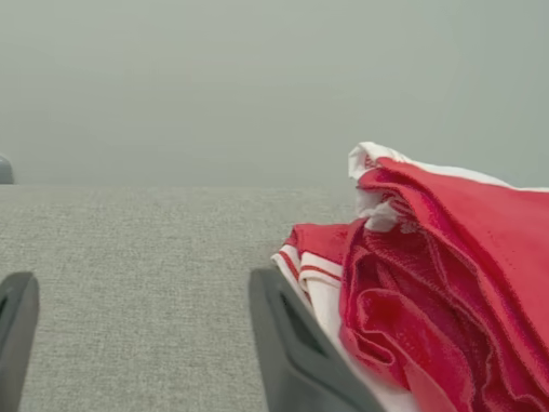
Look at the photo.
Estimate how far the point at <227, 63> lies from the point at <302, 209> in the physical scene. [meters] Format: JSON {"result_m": 0.316}
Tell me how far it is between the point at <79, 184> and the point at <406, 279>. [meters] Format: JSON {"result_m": 0.530}
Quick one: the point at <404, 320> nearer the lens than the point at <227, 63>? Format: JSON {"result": true}
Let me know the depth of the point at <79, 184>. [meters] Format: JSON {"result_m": 0.676}
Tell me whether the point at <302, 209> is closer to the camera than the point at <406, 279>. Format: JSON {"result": false}
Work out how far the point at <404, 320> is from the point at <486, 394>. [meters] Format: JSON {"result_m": 0.047}
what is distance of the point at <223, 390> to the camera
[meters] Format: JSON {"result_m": 0.220}
